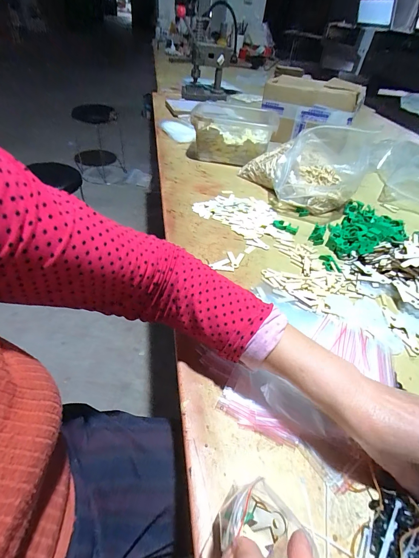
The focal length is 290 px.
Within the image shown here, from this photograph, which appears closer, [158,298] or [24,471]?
[24,471]

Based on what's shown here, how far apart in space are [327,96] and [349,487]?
978 millimetres

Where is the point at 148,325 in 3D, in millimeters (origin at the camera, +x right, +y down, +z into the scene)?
(-258, 200, 1224)

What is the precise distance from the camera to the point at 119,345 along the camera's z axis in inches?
46.30

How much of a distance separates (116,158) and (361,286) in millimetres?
2206

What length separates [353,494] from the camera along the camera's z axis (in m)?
0.282

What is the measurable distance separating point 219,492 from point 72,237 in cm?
26.5

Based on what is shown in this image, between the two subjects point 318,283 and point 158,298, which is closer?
point 158,298

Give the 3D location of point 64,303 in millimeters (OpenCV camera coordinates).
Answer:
(-143, 25, 284)

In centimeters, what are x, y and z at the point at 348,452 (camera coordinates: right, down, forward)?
(14.8, 18.4, 30.5)

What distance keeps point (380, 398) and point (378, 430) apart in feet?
0.090

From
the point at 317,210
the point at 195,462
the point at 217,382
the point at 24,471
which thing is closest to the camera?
the point at 24,471

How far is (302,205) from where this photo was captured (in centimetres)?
67.3

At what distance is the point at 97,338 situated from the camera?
1183 mm

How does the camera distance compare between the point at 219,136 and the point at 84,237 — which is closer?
the point at 84,237

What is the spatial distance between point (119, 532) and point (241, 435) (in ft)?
0.684

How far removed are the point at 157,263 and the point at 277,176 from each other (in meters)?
0.486

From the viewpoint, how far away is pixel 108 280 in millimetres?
270

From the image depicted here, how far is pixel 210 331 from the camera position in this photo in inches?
12.10

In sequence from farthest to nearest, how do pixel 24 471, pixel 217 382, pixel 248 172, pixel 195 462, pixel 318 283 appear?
1. pixel 248 172
2. pixel 318 283
3. pixel 217 382
4. pixel 195 462
5. pixel 24 471

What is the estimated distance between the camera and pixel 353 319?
437 mm

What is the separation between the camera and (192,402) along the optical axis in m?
0.330

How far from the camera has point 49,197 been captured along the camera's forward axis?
22.4 cm
